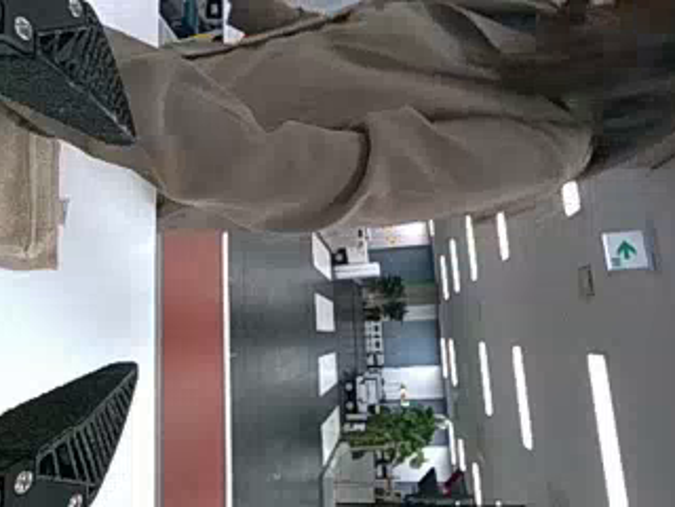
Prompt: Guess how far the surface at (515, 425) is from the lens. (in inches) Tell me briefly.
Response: The surface at (515, 425) appears at a camera distance of 258.9 in.

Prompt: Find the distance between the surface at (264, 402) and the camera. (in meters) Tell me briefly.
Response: The surface at (264, 402) lies at roughly 3.913 m from the camera.

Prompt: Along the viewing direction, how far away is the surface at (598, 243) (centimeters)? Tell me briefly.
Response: The surface at (598, 243) sits 358.7 cm from the camera.

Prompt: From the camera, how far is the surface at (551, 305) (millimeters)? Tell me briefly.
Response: The estimated depth of the surface at (551, 305) from the camera is 4740 mm.

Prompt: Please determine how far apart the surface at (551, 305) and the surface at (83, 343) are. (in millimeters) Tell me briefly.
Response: The Euclidean distance from the surface at (551, 305) to the surface at (83, 343) measures 4954 mm.

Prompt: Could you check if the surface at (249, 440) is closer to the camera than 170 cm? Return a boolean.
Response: false

